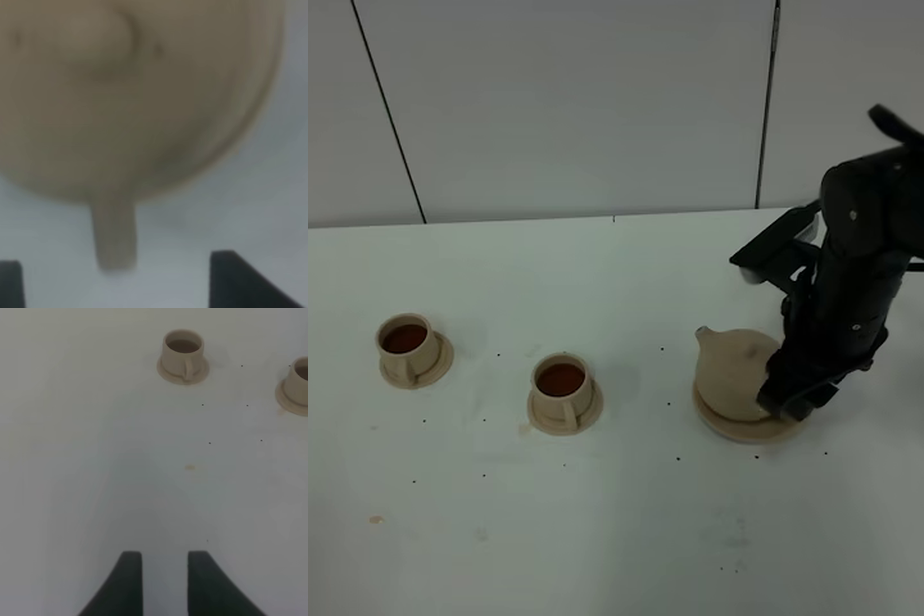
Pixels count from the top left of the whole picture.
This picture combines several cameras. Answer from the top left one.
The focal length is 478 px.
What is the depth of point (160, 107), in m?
0.156
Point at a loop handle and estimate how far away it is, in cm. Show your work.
Pixel: (114, 237)
Opposite edges: (94, 234), (136, 231)
Size in the image = sqrt((136 - 94)**2 + (234 - 231)**2) = 42 px
Real size ~ 1.5 cm
Distance = focal length * real size / size in the image = 478 * 1.5 / 42 = 17.1 cm
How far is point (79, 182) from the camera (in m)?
0.163
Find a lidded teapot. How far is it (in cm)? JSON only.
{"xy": [92, 67], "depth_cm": 15.4}
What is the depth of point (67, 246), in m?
0.170
